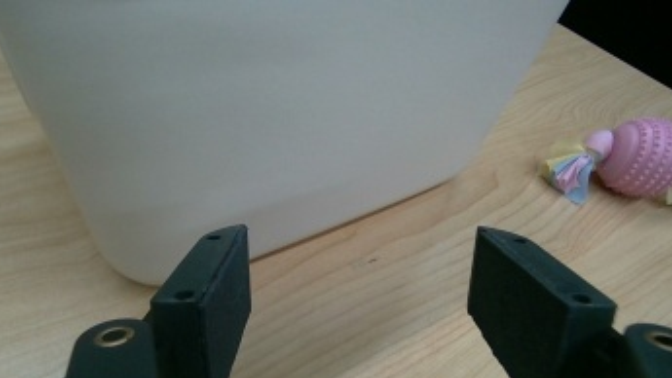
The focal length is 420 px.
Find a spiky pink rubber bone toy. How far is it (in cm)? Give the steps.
Position in the image: (645, 158)
Edges: (636, 196), (650, 117)
Apparent size = sqrt((650 - 636)**2 + (196 - 117)**2) = 80 px
Actual size ~ 5.6 cm
Distance from the camera = focal length * actual size / apparent size = 420 * 5.6 / 80 = 29.4 cm
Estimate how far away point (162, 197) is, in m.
0.159
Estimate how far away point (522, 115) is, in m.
0.380
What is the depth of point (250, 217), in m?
0.195
